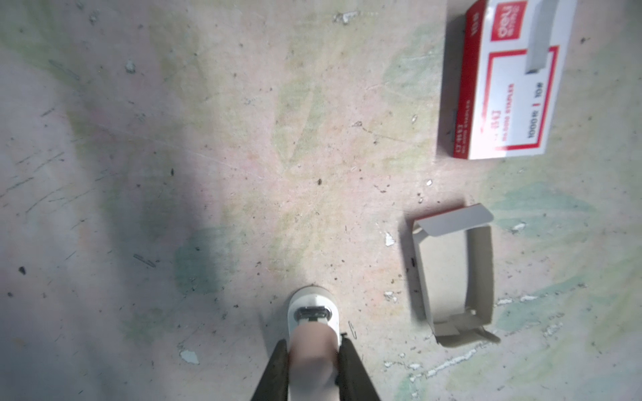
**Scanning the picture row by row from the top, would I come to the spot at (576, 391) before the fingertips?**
No.

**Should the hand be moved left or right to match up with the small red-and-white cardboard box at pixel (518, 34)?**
Right.

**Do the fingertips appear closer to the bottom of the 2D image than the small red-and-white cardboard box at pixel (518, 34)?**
Yes.

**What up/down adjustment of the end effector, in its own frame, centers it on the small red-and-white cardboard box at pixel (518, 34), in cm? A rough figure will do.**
11 cm up.

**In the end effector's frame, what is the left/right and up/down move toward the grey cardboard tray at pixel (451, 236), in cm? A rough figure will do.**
7 cm right and 3 cm up.

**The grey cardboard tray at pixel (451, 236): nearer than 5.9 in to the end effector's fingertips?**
Yes.

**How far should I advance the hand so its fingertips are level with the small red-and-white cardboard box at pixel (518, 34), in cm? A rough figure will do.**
3 cm.

